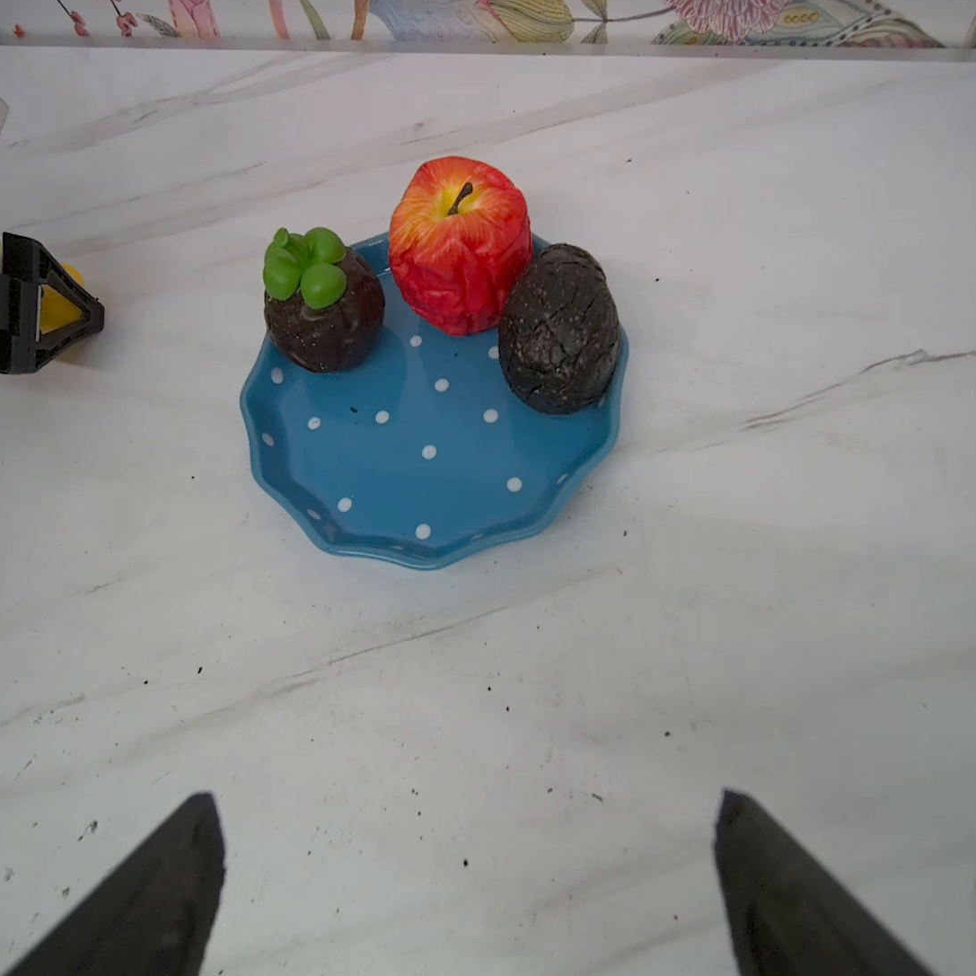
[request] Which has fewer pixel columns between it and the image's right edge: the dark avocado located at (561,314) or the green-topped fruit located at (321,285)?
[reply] the dark avocado
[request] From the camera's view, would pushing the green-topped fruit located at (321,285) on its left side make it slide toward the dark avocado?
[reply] yes
